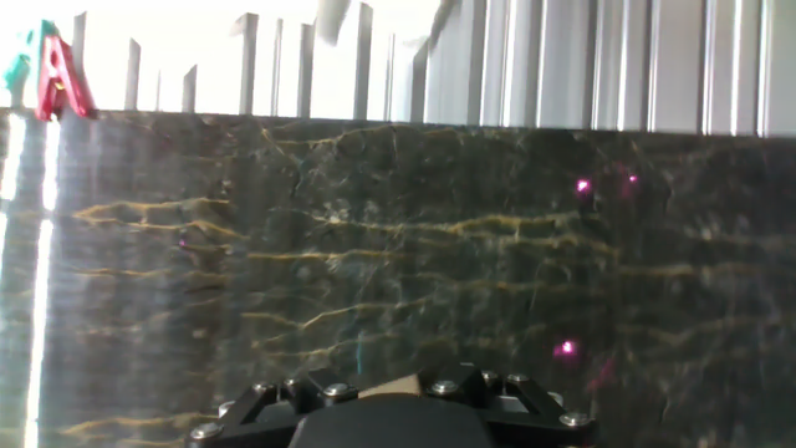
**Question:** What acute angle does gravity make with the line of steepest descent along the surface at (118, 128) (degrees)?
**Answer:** 90

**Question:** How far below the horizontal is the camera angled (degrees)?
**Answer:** 88

